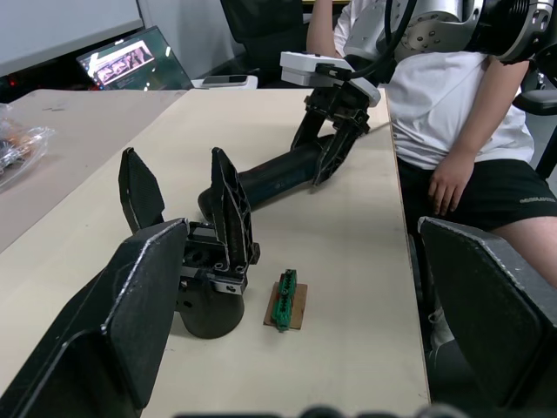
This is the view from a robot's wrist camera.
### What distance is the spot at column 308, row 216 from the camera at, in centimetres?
35.4 centimetres

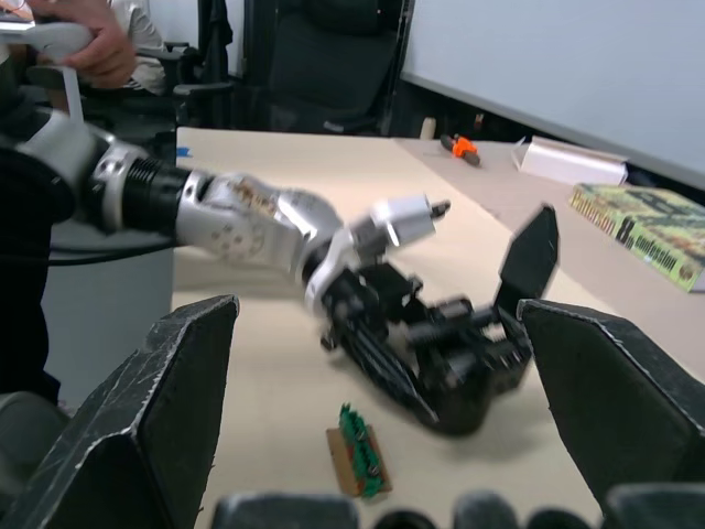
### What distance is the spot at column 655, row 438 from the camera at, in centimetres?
6.3 centimetres

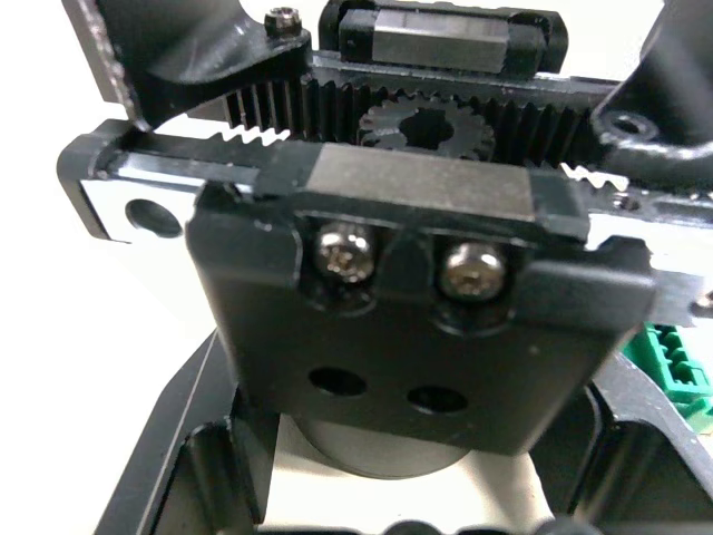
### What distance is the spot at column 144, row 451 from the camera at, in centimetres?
5.9 centimetres

